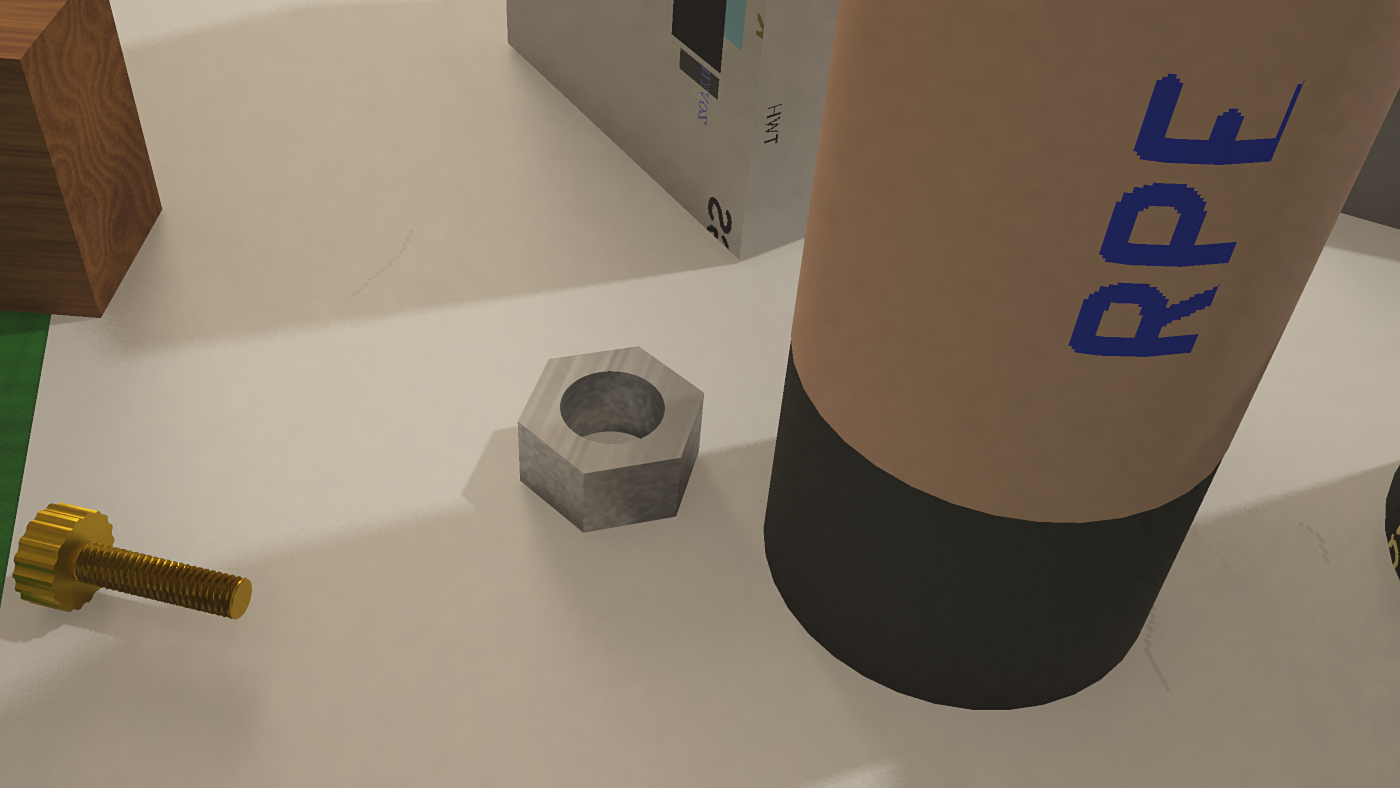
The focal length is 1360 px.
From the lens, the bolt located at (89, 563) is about 19 centimeters away.
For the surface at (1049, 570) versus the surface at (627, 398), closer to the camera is the surface at (1049, 570).
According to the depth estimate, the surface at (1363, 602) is 21 centimeters from the camera.
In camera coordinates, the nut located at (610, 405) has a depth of 22 centimeters.
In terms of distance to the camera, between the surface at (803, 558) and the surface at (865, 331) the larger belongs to the surface at (803, 558).
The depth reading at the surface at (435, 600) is 20 centimeters.
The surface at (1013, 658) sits 18 centimeters from the camera.
